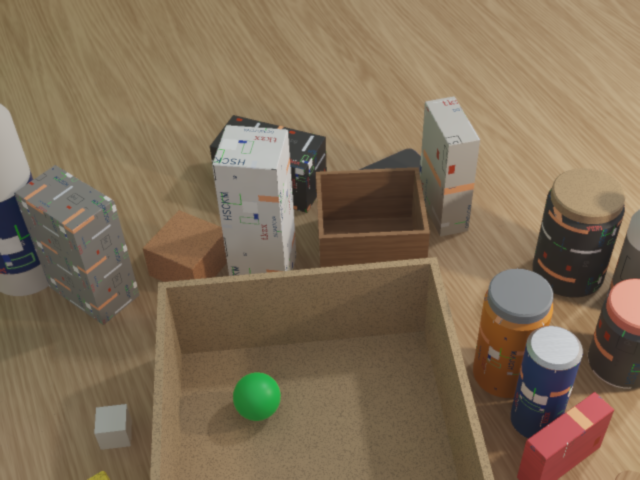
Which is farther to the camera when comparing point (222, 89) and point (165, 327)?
point (222, 89)

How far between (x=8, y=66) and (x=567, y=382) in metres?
1.037

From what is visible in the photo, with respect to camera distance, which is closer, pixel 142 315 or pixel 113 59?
pixel 142 315

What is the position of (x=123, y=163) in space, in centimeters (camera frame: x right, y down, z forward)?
(-28.1, -10.9, 126.2)

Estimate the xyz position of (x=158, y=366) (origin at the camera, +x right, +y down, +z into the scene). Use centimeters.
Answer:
(-15.8, 12.4, 86.5)

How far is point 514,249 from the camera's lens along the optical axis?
3.685ft

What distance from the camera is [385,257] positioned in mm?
1057

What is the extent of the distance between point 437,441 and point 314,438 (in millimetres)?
130

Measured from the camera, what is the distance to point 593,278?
1.037 metres

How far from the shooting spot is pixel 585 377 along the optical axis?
985 millimetres

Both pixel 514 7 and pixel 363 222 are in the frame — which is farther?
pixel 514 7

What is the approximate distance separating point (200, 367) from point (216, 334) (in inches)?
1.70

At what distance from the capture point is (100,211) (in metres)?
0.962

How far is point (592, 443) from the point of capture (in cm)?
89.6

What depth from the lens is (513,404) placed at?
3.042ft

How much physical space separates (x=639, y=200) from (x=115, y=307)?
27.37 inches

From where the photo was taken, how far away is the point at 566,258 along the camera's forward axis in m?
1.015
